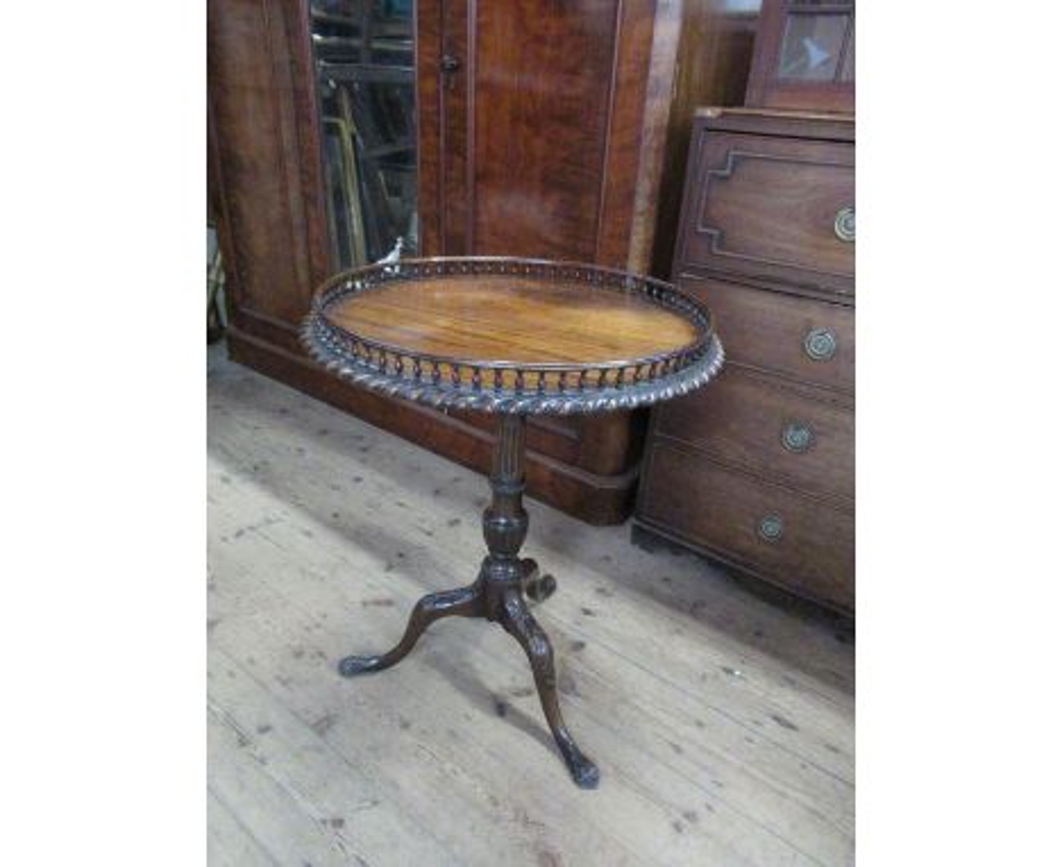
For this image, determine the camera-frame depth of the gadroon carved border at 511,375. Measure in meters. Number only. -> 1.454
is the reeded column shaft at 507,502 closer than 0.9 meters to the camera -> no
